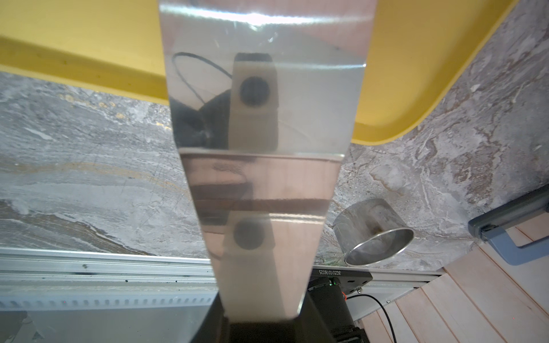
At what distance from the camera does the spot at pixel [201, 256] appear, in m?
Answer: It's 0.222 m away.
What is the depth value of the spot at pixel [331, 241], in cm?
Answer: About 25.4 cm from the camera.
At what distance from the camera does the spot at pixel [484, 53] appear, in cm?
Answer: The camera is 12.9 cm from the spot at pixel [484, 53].
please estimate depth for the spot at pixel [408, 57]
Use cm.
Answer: Close to 12.0 cm.
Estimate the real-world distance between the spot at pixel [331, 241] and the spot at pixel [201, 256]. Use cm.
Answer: roughly 16.4 cm
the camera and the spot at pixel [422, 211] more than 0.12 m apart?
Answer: Yes.
